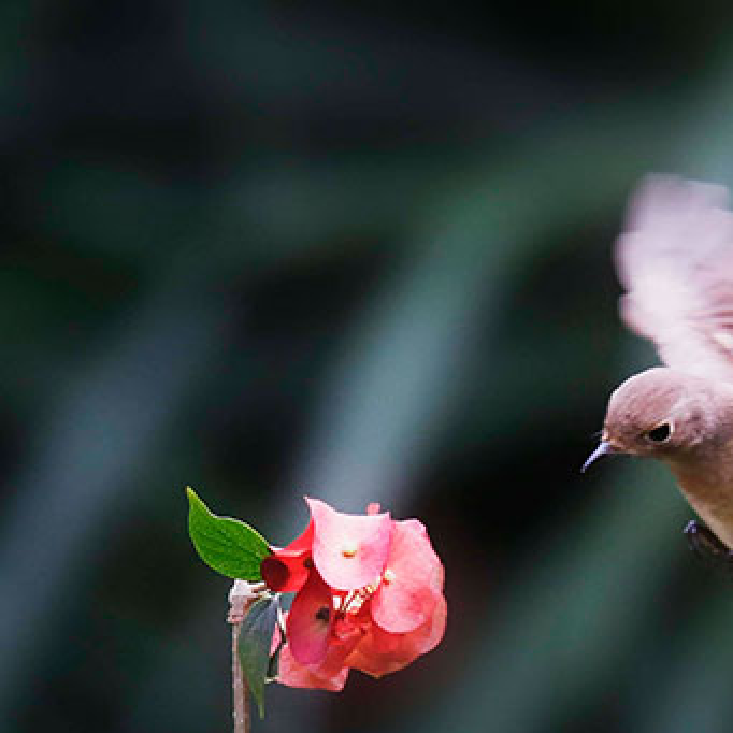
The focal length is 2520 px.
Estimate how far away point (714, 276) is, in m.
0.981
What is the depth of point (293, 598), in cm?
64.4
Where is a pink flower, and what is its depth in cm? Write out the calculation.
Position in the image: (355, 596)
Endpoints: (297, 686), (405, 521)
Size in the image = √((405 - 297)² + (686 - 521)²) = 197 px
Real size ≈ 5.1 cm
Depth = focal length × real size / size in the image = 2520 × 5.1 / 197 = 65.2 cm
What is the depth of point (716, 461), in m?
0.809
